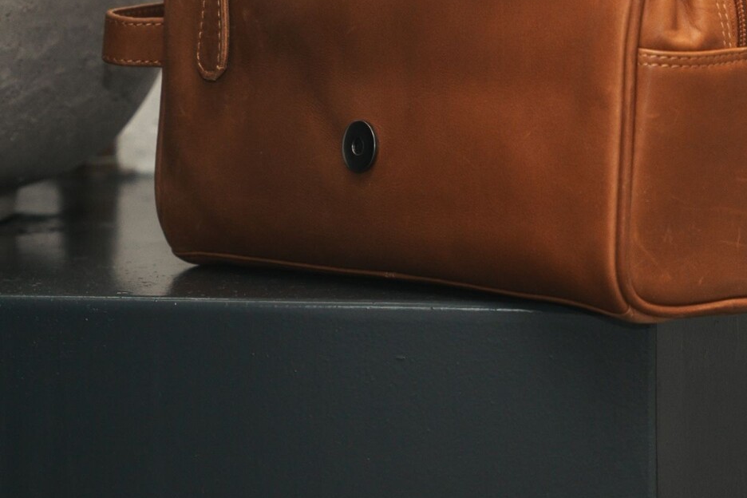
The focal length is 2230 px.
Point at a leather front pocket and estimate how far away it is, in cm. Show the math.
Pixel: (406, 69)
Opposite edges: (169, 52), (622, 105)
Size in the image = sqrt((622 - 169)^2 + (105 - 52)^2) = 456 px
Actual size: about 18.4 cm
Distance = focal length * actual size / size in the image = 2230 * 18.4 / 456 = 90.0 cm
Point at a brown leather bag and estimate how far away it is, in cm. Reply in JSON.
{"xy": [521, 74], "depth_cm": 86.7}
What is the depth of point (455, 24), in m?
0.89
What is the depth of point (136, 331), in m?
0.92
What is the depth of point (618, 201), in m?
0.84
